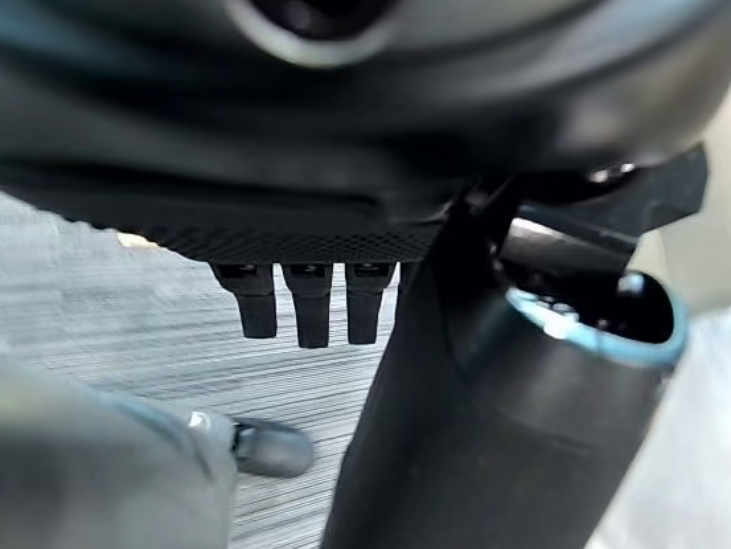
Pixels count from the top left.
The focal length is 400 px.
How far does the surface at (418, 405) lie from the point of view of this shot?
A: 4.1 in B: 2.7 in
Answer:
B
Distance of the surface at (0, 285) from camera < 11 in?
A: No B: Yes
Answer:
A
Estimate the distance between the camera and the surface at (372, 466).
A: 1.6 in B: 6.1 in C: 12.0 in D: 3.1 in
Answer:
D
What's the range from the camera to the surface at (405, 491)?
A: 1.5 in B: 2.8 in C: 0.4 in D: 0.8 in
Answer:
B
Depth of the surface at (697, 409) from the viewer?
A: 178.7 in B: 83.7 in C: 18.4 in D: 39.2 in
Answer:
C
I want to know how far the surface at (504, 421) is from the camera.
A: 0.3 in B: 2.3 in C: 0.6 in D: 1.1 in
Answer:
B
